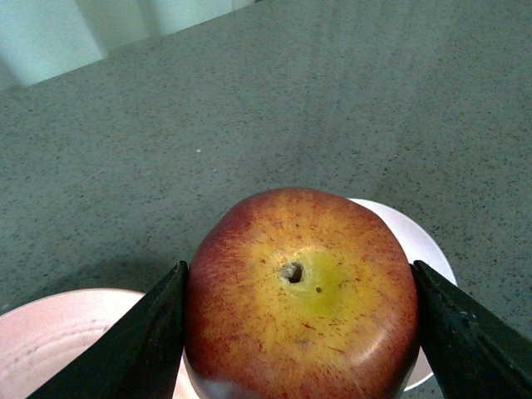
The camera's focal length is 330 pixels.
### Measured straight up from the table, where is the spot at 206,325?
approx. 6.2 in

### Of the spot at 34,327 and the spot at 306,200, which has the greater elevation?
the spot at 306,200

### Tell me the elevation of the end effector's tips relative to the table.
approx. 5.6 in

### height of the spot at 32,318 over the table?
approx. 0.9 in

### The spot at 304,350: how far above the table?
approx. 6.4 in

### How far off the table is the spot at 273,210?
approx. 6.3 in

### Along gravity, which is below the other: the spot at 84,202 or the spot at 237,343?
the spot at 84,202

